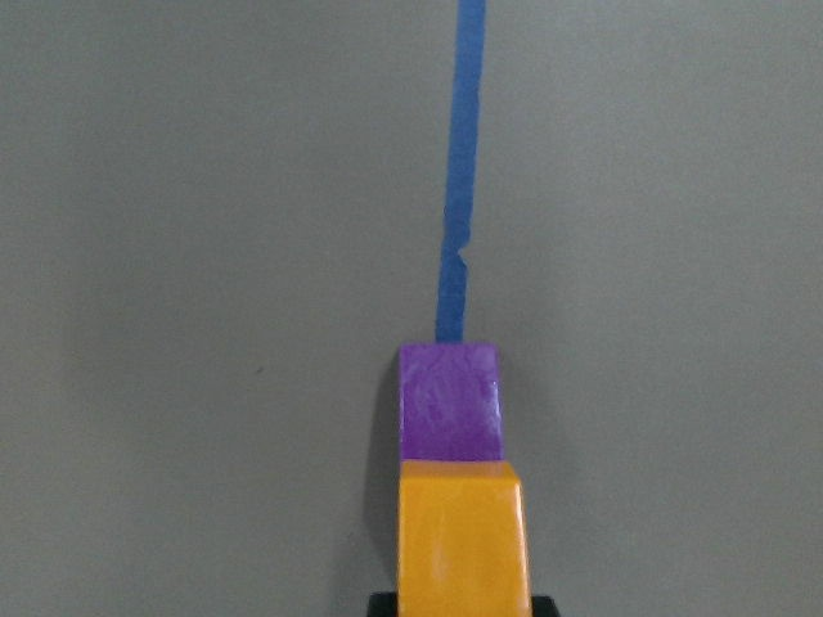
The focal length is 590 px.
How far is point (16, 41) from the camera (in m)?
0.212
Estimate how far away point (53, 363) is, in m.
0.210
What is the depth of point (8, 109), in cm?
21.2
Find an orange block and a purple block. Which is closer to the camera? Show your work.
Orange block: pixel (461, 552), depth ≈ 14.6 cm
Purple block: pixel (450, 401), depth ≈ 18.8 cm
Compare the depths: 14.6 < 18.8
Closer to the camera: orange block
